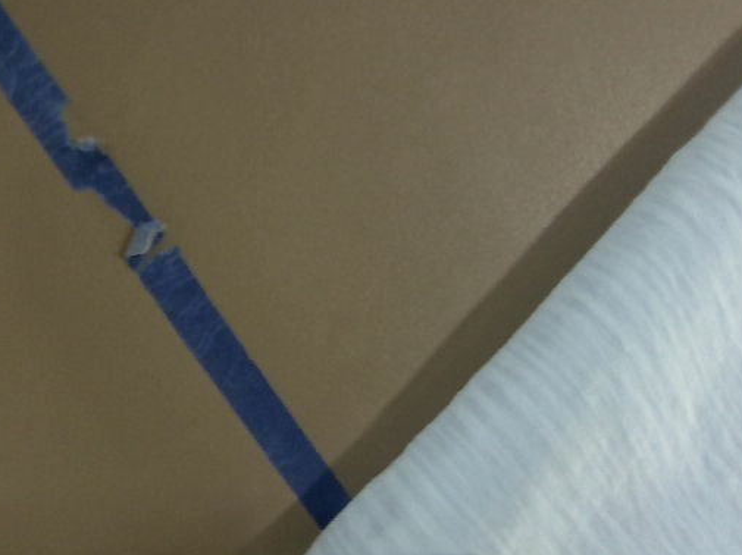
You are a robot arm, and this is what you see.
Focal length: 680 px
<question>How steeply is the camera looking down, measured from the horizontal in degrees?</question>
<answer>70</answer>
